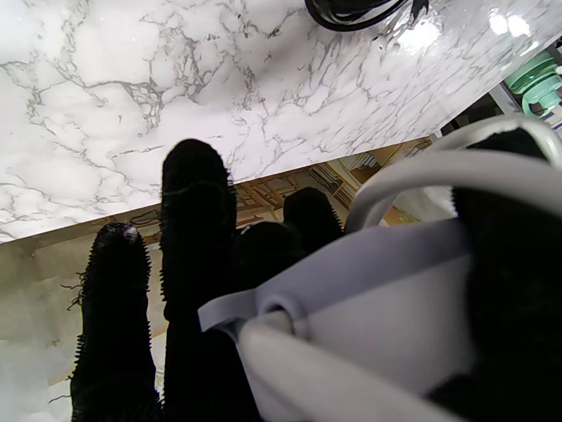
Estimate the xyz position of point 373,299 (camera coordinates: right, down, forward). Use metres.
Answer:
(0.019, 0.018, 0.067)

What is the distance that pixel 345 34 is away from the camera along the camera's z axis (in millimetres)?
310

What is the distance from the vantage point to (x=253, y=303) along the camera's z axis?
0.272ft

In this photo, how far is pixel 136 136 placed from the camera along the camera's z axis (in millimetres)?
307

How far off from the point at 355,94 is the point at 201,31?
0.257 meters

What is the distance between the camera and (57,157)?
282mm

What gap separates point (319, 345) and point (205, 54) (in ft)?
0.821

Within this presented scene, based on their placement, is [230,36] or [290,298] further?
[230,36]

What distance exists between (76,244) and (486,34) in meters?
0.781

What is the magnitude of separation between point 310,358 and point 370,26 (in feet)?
1.112

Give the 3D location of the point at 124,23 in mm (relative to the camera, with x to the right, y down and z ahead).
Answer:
(-99, -118, 202)

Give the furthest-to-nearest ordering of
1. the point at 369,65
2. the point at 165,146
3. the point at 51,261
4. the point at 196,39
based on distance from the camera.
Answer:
1. the point at 51,261
2. the point at 369,65
3. the point at 165,146
4. the point at 196,39

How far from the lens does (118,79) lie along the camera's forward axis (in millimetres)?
238

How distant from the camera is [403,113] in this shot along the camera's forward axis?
583 millimetres

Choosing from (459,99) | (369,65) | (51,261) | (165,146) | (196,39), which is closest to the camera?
(196,39)

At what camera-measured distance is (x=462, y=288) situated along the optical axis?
0.062 m

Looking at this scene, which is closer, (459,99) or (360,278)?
(360,278)

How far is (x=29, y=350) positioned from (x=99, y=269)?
0.559 m

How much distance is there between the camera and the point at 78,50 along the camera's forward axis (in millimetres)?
204

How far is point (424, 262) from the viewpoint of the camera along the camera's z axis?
2.58 inches

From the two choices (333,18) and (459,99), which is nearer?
(333,18)

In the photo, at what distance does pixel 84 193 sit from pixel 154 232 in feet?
1.155

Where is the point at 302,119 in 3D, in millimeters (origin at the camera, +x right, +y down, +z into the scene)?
(29, -123, 431)
